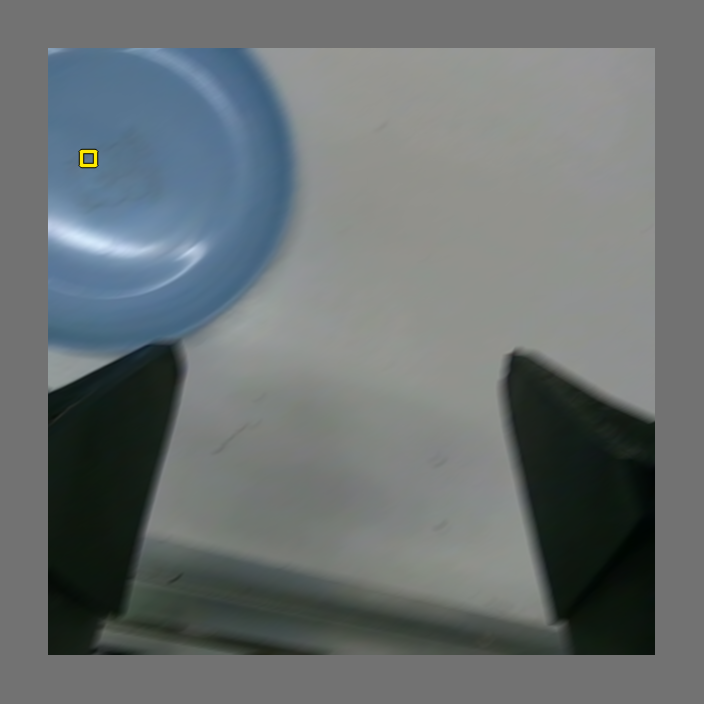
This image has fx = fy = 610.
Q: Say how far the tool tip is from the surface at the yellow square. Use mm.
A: Around 245 mm, I'd say.
